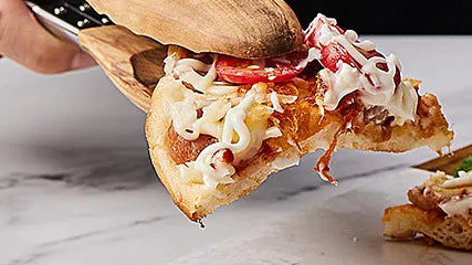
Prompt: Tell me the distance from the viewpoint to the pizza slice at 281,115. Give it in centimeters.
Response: 87.8 centimetres

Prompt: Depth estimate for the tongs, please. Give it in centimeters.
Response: 91.5 centimetres

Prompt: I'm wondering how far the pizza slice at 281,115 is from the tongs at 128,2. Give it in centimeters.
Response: 8.0 centimetres

